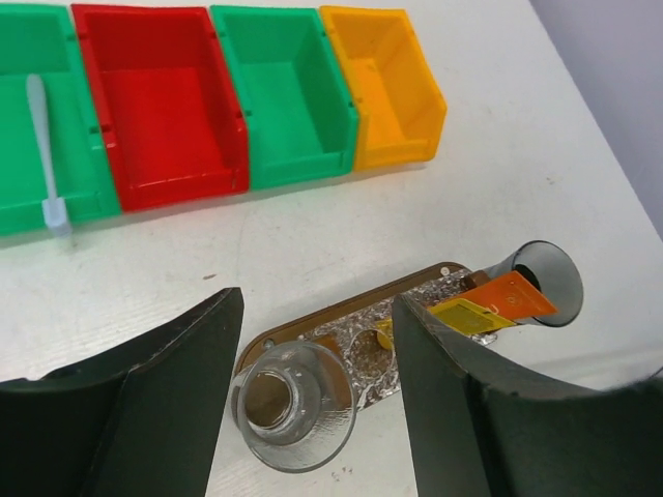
Looking at this photo, what's the depth of the spot at 338,438?
276 millimeters
Using depth, how far is the spot at 556,67 from the spot at 338,438?
744 millimeters
Depth reading at the spot at 556,67?
712 millimeters
farther from camera: the spot at 190,68 or the spot at 165,388?
the spot at 190,68
depth from camera for the spot at 515,211
577 millimeters
